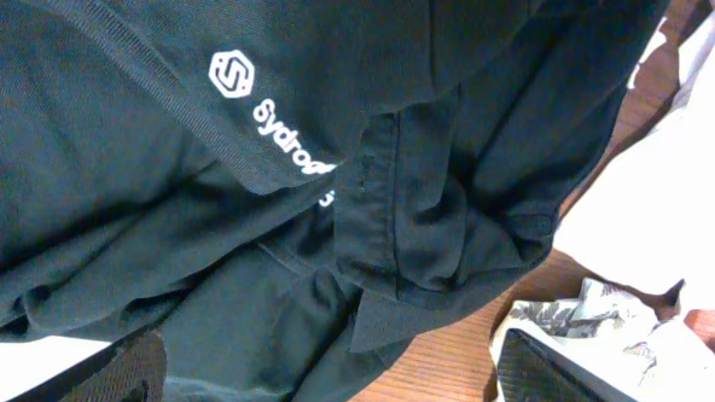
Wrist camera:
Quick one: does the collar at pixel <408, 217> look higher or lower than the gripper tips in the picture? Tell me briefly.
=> The collar at pixel <408, 217> is higher in the picture.
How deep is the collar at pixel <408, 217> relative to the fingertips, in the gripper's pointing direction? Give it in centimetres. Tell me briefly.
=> Close to 9.2 cm.
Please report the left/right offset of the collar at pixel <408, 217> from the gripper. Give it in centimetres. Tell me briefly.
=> My estimate is 3.5 cm to the right.
